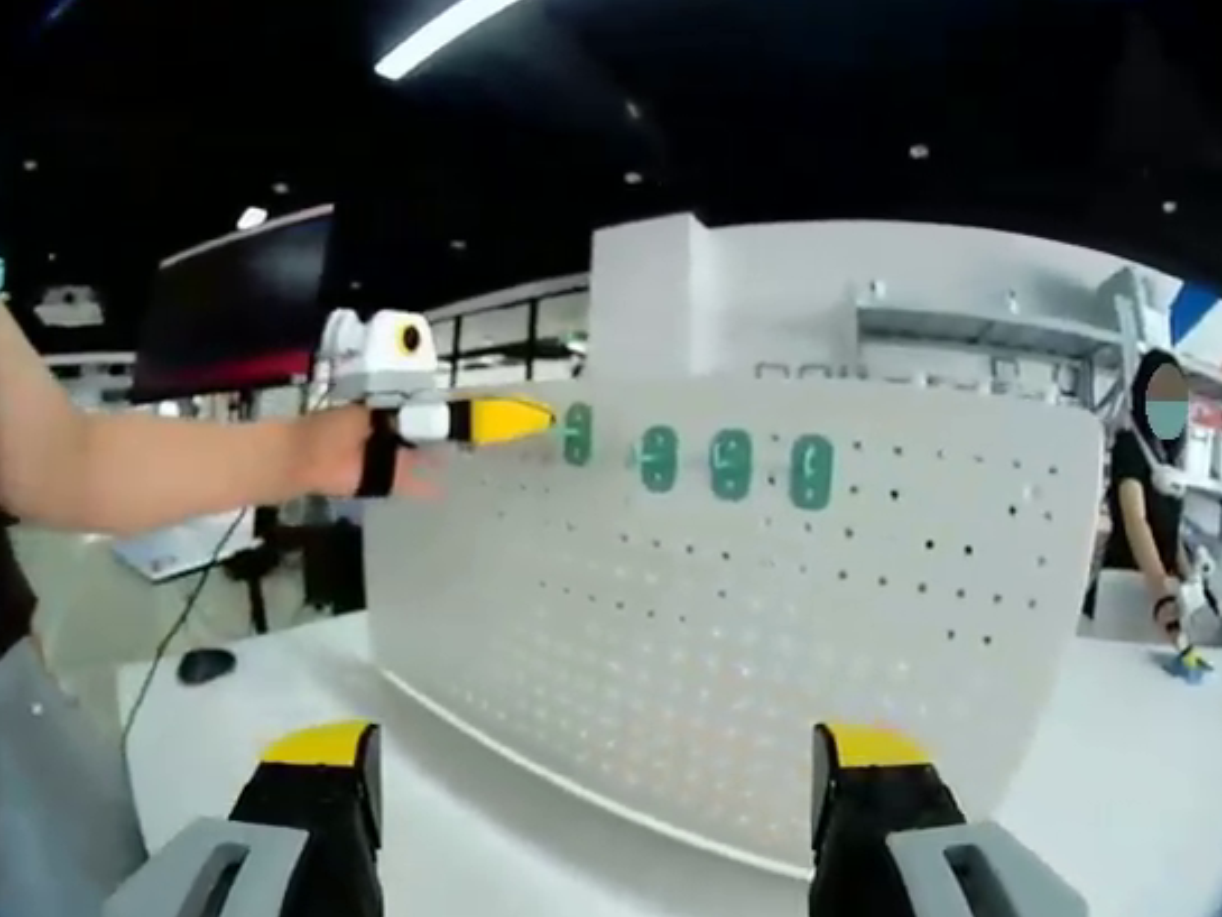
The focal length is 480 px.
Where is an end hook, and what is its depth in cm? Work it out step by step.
Pixel: (575, 433)
Endpoints: (577, 402), (577, 465)
Span in pixels = 465 - 402 = 63 px
Actual span ≈ 4.8 cm
Distance from the camera = focal length × actual span / span in pixels = 480 × 4.8 / 63 = 36.6 cm
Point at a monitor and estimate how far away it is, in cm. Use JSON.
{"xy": [241, 303], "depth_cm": 65.9}
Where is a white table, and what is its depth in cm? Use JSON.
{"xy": [543, 893], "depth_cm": 26.7}
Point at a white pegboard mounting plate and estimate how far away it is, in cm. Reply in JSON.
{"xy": [767, 628], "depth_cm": 28.6}
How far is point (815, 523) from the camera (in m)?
0.26
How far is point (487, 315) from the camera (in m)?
4.25
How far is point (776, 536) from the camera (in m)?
0.28
